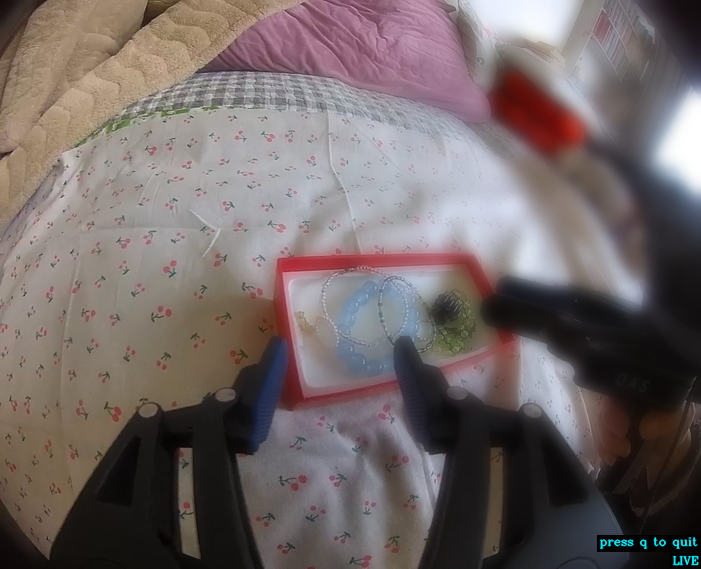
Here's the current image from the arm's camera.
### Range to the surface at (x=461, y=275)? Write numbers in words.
Twenty-three centimetres

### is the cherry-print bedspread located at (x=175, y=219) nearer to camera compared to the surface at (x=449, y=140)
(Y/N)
Y

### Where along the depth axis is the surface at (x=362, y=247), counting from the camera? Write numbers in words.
Twenty-seven centimetres

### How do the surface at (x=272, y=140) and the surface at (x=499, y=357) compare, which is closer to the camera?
The surface at (x=499, y=357)

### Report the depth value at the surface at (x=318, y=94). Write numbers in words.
Thirty-six centimetres

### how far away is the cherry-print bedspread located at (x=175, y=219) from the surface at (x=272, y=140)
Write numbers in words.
Sixteen centimetres

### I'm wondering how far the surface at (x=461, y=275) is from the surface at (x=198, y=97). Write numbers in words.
Forty-two centimetres

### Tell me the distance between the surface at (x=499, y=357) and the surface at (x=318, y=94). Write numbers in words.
Forty-four centimetres

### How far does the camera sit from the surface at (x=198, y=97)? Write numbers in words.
Twenty-nine centimetres

